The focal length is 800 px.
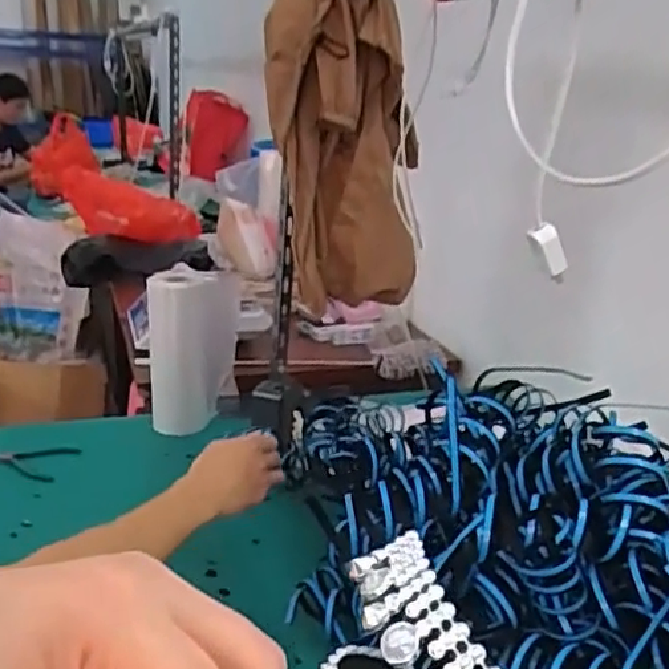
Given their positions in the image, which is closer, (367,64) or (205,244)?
(367,64)

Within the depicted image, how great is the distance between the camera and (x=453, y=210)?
1551 millimetres

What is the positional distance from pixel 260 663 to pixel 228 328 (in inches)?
45.50

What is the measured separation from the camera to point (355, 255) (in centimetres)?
123.4

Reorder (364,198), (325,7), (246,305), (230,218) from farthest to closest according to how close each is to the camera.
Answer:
(230,218), (246,305), (364,198), (325,7)

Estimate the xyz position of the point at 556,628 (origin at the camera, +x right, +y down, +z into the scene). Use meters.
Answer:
(0.202, 0.266, 0.708)

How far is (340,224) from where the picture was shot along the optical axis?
1214 mm

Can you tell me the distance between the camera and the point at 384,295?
4.063ft

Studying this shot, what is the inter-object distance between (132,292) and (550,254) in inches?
70.94

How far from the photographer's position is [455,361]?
1.805m

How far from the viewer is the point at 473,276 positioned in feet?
5.449

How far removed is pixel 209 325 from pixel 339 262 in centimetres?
24.0

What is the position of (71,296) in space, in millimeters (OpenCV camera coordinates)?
(-905, -128, 2763)

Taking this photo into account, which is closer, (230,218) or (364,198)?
(364,198)

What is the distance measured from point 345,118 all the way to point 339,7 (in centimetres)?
13.4

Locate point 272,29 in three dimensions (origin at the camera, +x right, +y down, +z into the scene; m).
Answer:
(-0.082, -0.402, 1.097)

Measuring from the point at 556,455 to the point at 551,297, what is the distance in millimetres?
835

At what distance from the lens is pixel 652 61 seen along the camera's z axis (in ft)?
3.034

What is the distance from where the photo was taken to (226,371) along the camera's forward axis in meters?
1.374

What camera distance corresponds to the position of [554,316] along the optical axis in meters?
1.631

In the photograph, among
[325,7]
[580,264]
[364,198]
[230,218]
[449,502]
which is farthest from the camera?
[230,218]

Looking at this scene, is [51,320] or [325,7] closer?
[325,7]

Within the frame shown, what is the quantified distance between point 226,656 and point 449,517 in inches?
23.43
